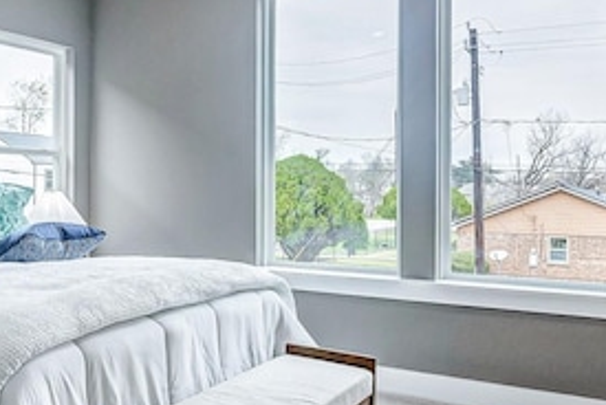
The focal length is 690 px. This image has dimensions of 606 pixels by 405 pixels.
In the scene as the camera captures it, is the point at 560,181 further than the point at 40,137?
No

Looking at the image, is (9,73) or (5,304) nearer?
(5,304)

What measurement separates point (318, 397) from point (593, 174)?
2.08 m

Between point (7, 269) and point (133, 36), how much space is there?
2.55 m

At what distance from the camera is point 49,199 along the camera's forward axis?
3923 mm

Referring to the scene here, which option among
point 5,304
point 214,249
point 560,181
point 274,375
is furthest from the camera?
point 214,249

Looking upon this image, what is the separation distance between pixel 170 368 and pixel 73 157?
2.98m

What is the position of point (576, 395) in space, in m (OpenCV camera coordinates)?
(1.27, 0.92, 3.55)

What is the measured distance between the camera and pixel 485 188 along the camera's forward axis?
3818 mm

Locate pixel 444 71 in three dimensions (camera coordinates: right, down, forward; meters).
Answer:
(0.73, -0.70, 3.87)

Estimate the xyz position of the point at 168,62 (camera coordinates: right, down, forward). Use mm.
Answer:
(-922, -949, 4553)

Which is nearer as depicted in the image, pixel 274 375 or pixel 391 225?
pixel 274 375

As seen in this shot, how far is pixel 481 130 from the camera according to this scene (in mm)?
3839

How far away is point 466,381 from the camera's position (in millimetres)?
3757

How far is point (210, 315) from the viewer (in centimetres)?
238

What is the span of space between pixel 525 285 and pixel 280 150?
1.59 meters

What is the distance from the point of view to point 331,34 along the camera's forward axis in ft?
13.8

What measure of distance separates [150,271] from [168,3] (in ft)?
9.02

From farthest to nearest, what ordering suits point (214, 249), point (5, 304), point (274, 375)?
point (214, 249), point (274, 375), point (5, 304)

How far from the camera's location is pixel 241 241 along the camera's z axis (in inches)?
171

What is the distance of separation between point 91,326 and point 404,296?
232 centimetres

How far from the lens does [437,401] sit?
3.79 metres

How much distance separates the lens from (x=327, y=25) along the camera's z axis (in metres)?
4.22
